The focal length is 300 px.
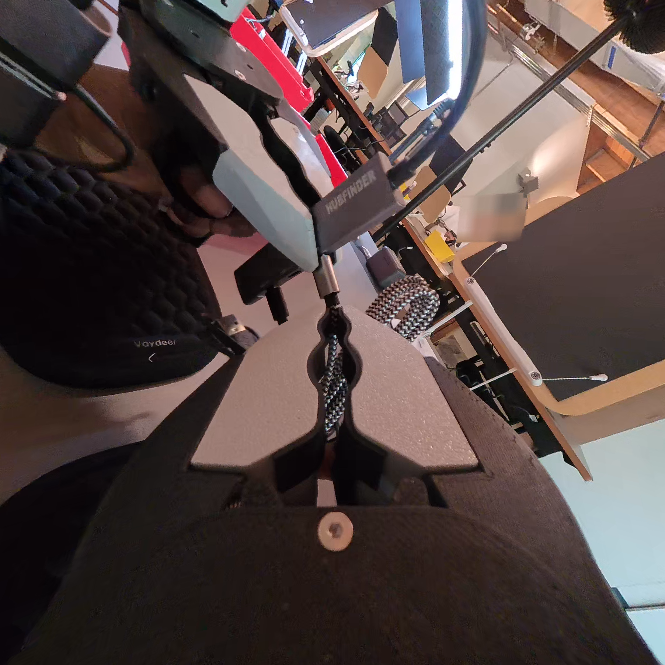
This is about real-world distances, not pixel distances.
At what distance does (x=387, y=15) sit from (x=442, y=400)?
313.9cm

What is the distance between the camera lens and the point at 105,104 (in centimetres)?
14.6

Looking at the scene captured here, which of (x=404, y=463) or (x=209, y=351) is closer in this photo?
(x=404, y=463)

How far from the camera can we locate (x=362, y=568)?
0.152 ft

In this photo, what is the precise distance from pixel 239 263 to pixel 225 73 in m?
0.201

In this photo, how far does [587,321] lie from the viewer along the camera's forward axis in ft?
1.532

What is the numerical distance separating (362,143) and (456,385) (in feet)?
9.227

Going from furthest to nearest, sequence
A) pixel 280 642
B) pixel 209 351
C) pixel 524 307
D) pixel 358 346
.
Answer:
pixel 524 307
pixel 209 351
pixel 358 346
pixel 280 642

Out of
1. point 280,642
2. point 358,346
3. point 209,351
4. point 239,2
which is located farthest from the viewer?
point 209,351

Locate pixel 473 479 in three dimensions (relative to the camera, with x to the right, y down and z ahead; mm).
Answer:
(30, 31, 62)

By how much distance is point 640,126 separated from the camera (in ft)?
11.405

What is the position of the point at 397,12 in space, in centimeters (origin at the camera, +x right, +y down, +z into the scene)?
(17.3, -85.2, 77.0)

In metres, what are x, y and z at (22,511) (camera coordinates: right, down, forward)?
(-0.119, 0.069, 0.117)

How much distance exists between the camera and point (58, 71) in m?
0.105

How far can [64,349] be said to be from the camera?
150mm

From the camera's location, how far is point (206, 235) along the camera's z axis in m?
0.200

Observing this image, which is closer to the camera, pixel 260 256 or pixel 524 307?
pixel 260 256

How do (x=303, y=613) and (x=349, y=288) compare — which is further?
(x=349, y=288)

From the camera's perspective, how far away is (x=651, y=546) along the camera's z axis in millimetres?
3317

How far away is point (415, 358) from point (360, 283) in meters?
0.502

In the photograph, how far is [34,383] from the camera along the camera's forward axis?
5.85 inches

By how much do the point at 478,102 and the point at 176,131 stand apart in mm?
6125

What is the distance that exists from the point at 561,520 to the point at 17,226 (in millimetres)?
256
